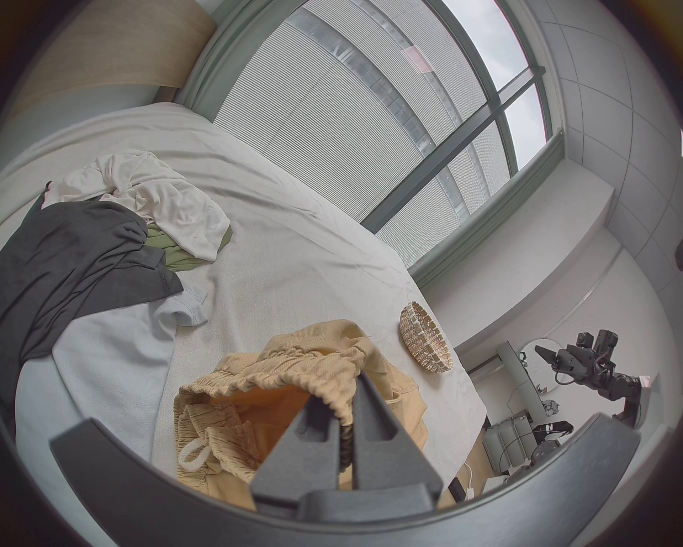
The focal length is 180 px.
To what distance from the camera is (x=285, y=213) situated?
0.59 m

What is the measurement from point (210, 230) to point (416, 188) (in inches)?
56.39

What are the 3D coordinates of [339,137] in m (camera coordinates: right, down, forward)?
(-0.004, -0.884, 1.037)

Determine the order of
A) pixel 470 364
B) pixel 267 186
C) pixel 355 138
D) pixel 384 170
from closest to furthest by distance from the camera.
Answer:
pixel 267 186 → pixel 355 138 → pixel 384 170 → pixel 470 364

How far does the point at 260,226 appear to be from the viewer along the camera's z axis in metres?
0.44

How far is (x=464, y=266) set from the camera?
1818 millimetres

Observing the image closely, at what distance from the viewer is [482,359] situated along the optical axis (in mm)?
1828

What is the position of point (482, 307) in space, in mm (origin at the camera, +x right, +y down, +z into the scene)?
(1443, 342, 1572)

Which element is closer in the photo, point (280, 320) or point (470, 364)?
point (280, 320)

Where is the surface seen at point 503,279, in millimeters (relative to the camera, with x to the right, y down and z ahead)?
(1654, 64, 1486)

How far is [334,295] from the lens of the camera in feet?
1.58

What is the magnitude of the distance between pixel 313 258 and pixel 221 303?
1.016 ft

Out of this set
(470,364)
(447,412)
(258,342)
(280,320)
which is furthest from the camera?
(470,364)

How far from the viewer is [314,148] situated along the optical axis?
1049 millimetres

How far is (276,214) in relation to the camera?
53.9 cm

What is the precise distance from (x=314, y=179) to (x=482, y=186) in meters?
1.58

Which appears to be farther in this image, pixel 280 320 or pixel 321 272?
pixel 321 272

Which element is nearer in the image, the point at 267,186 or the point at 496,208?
the point at 267,186

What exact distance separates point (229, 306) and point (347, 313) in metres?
0.29

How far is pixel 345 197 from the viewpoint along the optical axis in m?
1.36

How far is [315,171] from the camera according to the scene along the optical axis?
115.7 centimetres

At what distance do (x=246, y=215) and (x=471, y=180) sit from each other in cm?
182.4

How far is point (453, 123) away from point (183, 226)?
70.65 inches
